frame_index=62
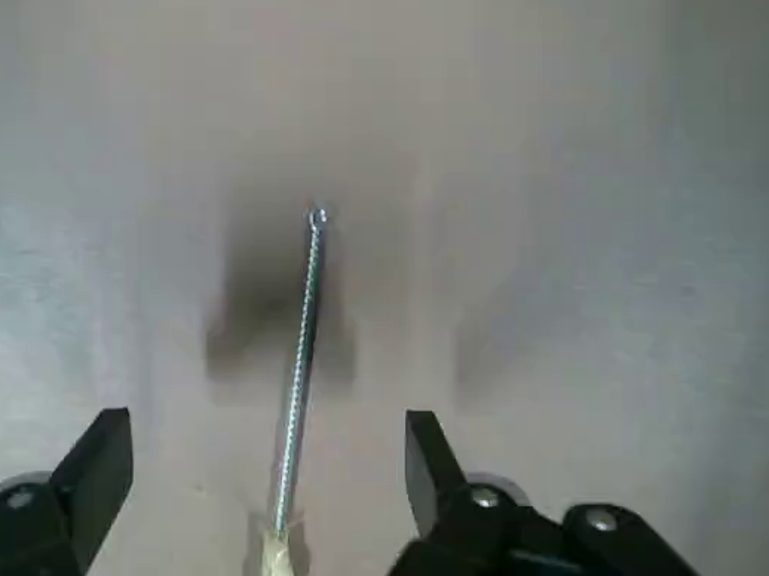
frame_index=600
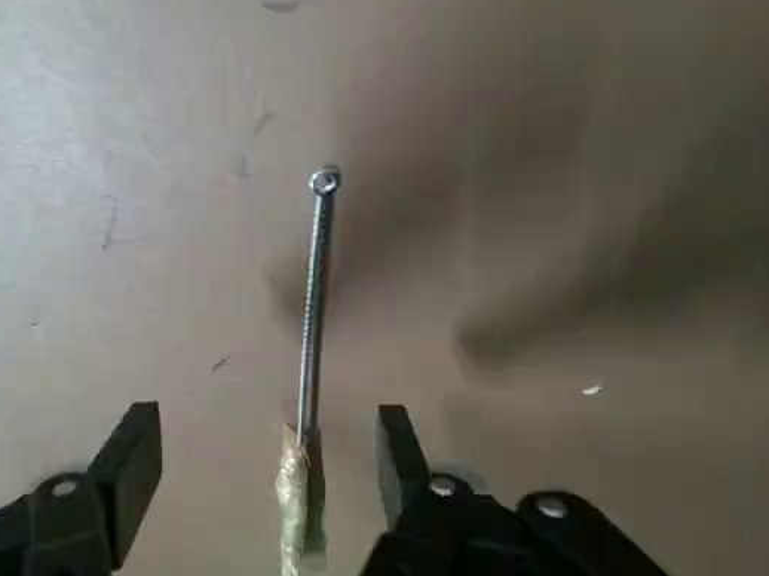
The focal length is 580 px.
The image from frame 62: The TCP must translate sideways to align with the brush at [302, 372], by 8 mm to the right.
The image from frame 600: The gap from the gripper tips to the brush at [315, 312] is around 33 mm.
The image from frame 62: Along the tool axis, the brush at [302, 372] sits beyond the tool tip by 22 mm.
